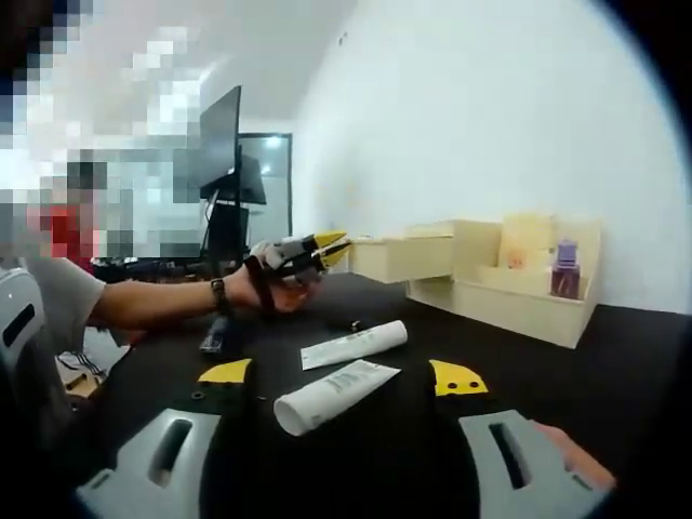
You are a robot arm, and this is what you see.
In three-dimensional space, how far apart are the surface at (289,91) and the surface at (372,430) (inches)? Approximately 103.2 inches.
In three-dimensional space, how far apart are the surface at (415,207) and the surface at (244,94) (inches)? Approximately 89.7 inches.
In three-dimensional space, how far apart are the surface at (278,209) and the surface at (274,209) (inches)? Approximately 2.0 inches.
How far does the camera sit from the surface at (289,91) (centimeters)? Around 187.0 centimeters.
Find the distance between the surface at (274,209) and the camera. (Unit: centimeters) Its depth is about 254.6 centimeters.
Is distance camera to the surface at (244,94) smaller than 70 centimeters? nope
